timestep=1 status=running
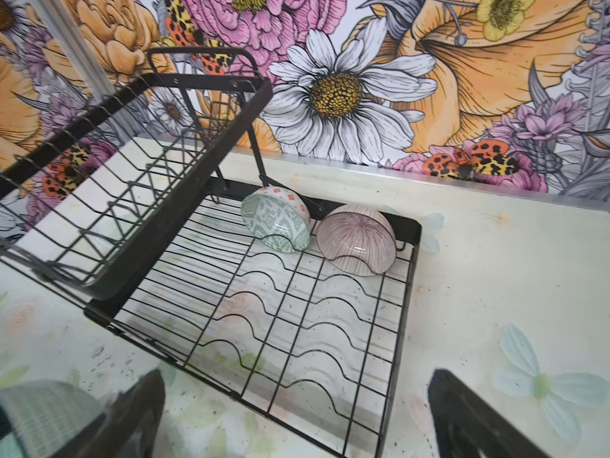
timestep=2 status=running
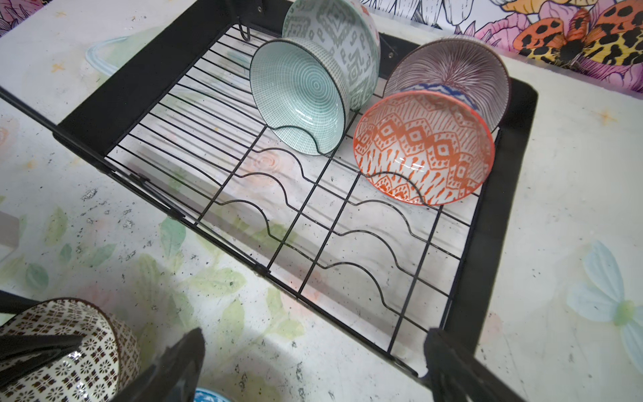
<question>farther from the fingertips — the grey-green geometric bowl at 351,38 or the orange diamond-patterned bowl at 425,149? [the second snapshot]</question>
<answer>grey-green geometric bowl</answer>
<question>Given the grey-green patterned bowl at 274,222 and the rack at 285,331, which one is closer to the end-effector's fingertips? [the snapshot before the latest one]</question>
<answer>rack</answer>
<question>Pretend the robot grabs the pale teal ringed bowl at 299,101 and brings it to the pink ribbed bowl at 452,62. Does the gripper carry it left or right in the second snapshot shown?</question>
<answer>right</answer>
